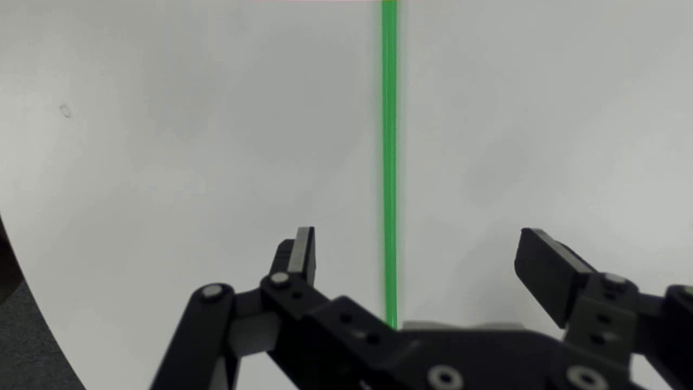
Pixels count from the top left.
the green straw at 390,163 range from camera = 23.1 cm
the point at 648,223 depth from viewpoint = 23.3 cm
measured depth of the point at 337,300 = 9.6 cm
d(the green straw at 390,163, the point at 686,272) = 20.9 cm
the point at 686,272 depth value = 24.4 cm
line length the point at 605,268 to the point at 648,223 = 3.8 cm
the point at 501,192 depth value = 23.2 cm
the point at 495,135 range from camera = 22.0 cm
